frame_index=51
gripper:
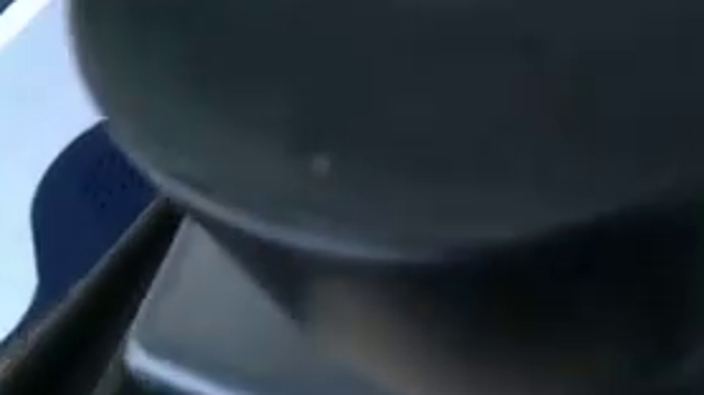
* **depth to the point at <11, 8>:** 16.0 cm
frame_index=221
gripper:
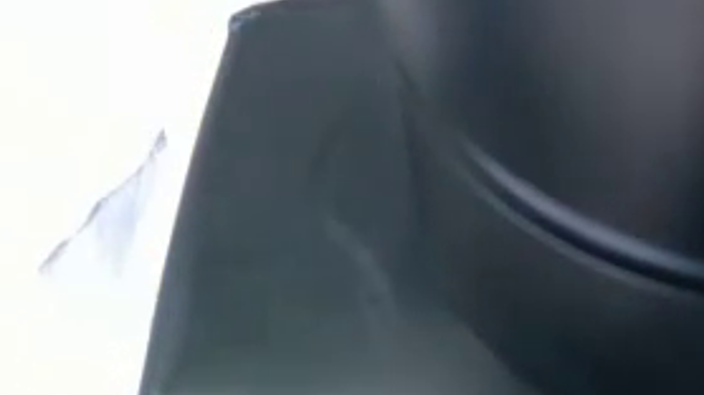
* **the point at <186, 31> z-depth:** 45.9 cm
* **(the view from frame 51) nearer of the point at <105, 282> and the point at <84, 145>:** the point at <105, 282>
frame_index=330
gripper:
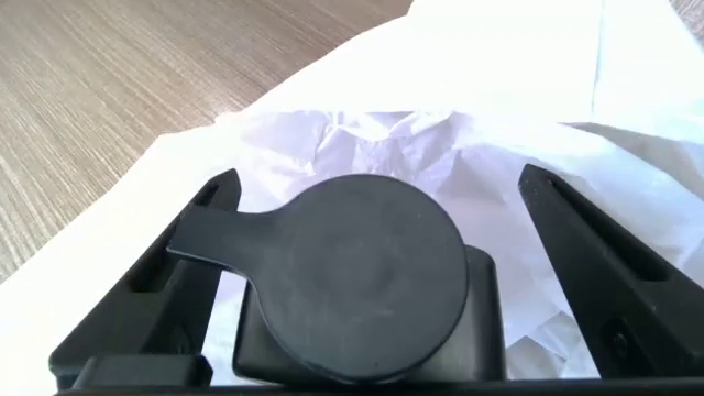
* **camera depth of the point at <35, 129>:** 24.7 cm
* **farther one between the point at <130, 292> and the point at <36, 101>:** the point at <36, 101>
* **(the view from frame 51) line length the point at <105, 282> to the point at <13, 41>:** 7.9 cm
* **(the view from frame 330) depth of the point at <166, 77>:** 25.6 cm
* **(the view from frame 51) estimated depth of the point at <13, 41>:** 16.0 cm
